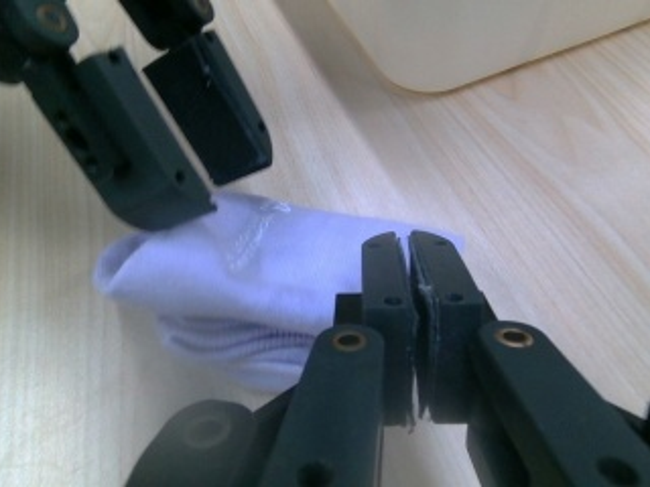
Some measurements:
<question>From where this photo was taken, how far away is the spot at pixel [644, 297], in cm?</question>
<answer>Approx. 13 centimeters</answer>
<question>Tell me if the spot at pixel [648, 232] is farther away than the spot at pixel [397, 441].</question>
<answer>Yes</answer>
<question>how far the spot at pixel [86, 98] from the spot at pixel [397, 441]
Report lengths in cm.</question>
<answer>Approx. 11 centimeters</answer>
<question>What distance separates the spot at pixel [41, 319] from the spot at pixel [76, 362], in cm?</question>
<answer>Approx. 2 centimeters</answer>
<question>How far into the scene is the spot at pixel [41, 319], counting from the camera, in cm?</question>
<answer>Approx. 16 centimeters</answer>
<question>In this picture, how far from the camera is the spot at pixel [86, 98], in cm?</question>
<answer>Approx. 10 centimeters</answer>
